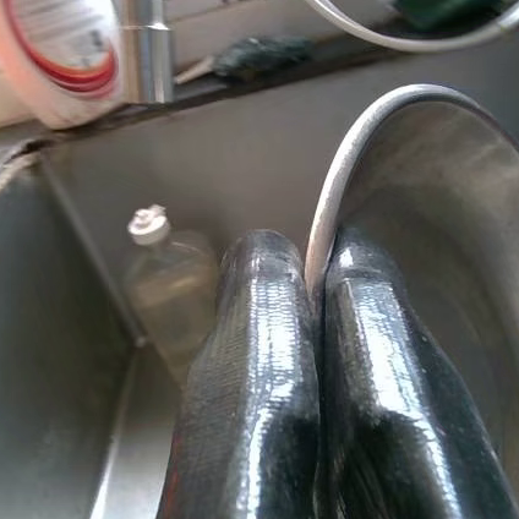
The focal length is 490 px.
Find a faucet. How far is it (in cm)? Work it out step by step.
Location: (147, 44)
Opposite edges: (123, 19), (163, 17)
Apparent size = √((163 − 123)² + (19 − 17)²) = 40 px
Physical size ≈ 1.7 cm
Distance from the camera = focal length × physical size ÷ apparent size = 490 × 1.7 ÷ 40 = 20.8 cm
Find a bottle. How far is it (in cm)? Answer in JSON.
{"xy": [47, 14], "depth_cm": 34.4}
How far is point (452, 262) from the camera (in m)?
0.148
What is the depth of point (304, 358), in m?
0.056
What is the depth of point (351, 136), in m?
0.094
